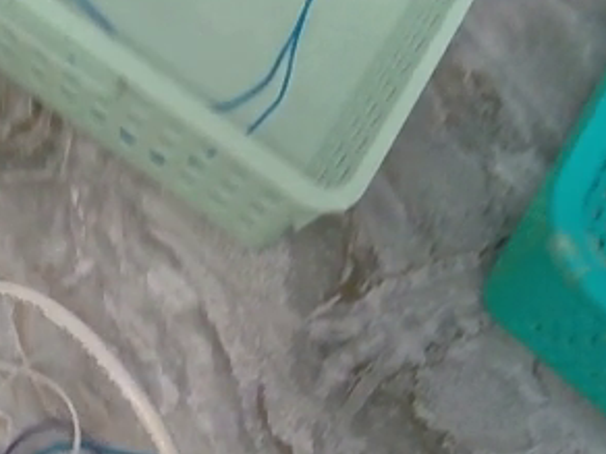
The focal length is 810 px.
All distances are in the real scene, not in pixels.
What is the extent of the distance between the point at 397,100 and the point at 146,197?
0.113 m

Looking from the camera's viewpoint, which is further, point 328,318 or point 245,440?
point 328,318

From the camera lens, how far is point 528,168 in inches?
17.14

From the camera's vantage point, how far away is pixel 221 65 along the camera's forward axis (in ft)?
1.241

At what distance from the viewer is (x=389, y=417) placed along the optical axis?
354 millimetres

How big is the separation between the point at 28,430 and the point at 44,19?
5.87 inches

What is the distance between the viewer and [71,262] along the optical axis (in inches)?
12.60

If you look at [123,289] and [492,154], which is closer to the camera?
[123,289]

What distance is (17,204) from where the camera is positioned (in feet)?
1.047

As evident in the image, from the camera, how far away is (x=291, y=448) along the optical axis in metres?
0.332

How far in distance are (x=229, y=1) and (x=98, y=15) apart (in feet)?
0.219

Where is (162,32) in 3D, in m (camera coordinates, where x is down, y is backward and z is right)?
(-0.091, -0.372, -0.065)

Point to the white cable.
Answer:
[11, 293]

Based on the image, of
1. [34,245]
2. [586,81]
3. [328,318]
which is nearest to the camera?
[34,245]

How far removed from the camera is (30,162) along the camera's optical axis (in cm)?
32.8

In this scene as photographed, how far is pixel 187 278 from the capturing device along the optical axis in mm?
338

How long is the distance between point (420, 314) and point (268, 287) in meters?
0.074

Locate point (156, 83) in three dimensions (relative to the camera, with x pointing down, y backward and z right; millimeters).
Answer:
(-48, -269, -49)
